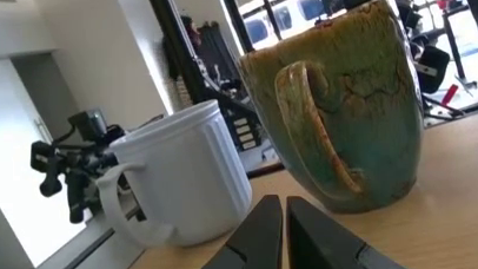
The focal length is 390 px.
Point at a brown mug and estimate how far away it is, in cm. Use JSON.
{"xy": [339, 100], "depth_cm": 20.3}
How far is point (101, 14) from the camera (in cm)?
469.8
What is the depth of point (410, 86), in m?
0.209
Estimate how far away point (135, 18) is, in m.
4.813
